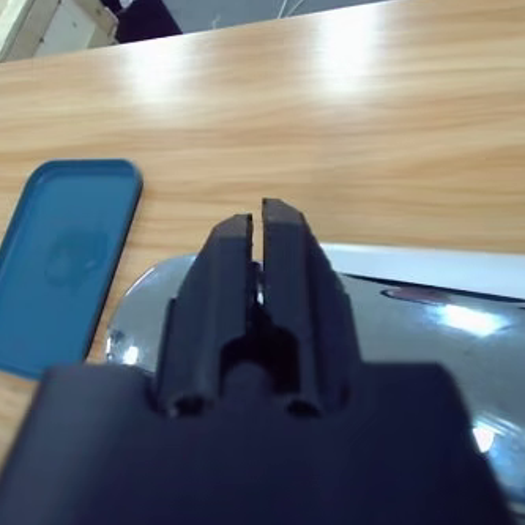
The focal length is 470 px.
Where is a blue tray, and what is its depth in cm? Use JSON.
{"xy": [52, 265], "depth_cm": 48.7}
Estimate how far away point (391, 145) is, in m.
0.377
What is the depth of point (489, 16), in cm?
38.0
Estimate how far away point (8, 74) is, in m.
0.661
